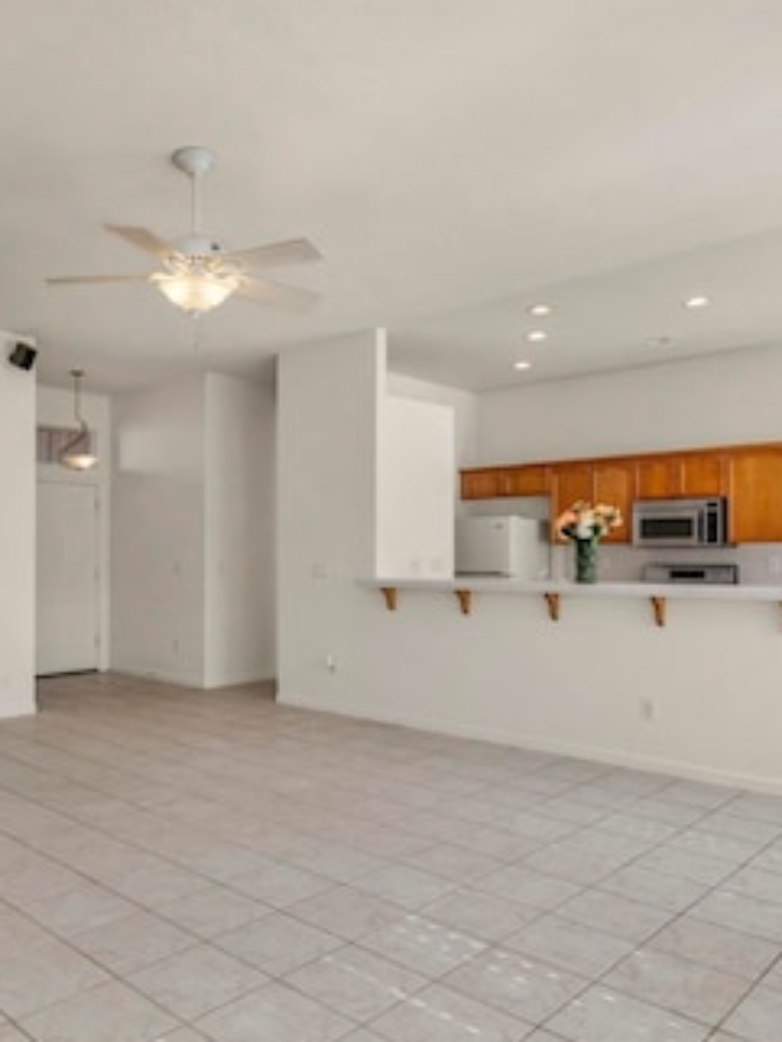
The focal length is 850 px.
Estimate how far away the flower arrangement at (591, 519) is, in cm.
512.9
